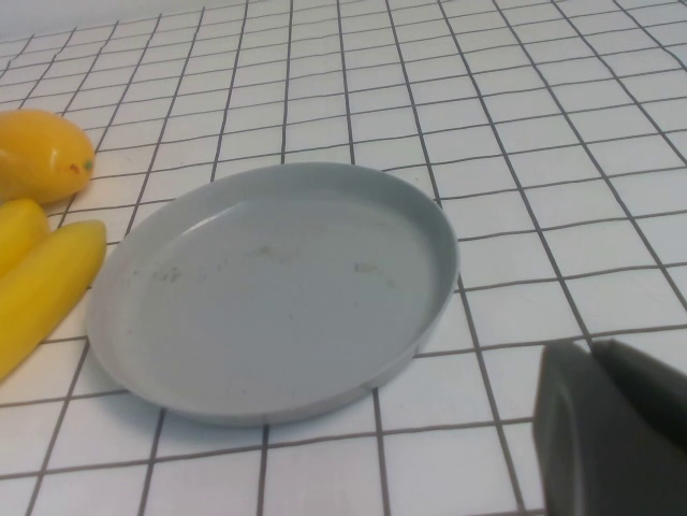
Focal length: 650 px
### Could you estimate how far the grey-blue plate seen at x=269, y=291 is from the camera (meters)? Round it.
~0.35 m

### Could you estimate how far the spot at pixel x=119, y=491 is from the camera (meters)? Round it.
~0.27 m

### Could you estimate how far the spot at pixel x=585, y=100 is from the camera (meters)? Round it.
~0.48 m

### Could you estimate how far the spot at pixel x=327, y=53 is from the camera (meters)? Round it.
~0.60 m

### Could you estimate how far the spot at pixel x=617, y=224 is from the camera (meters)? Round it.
~0.36 m

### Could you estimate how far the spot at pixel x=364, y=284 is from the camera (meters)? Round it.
~0.35 m

